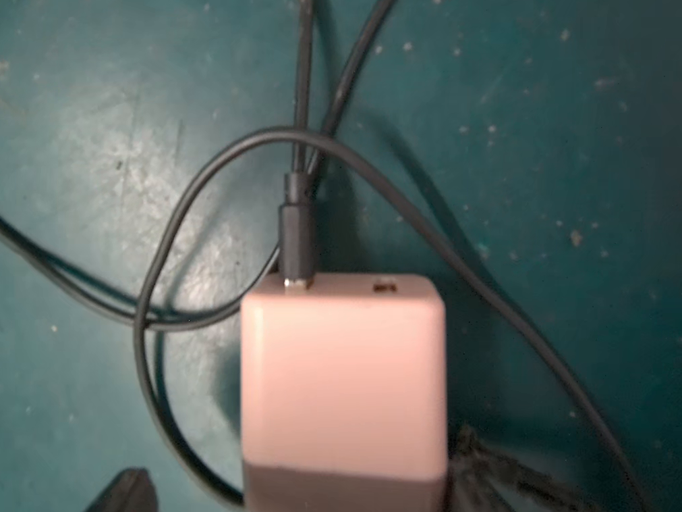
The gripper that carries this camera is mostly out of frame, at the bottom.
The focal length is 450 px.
the pink plug at pixel (339, 398) separation from fingertips:
2.8 cm.
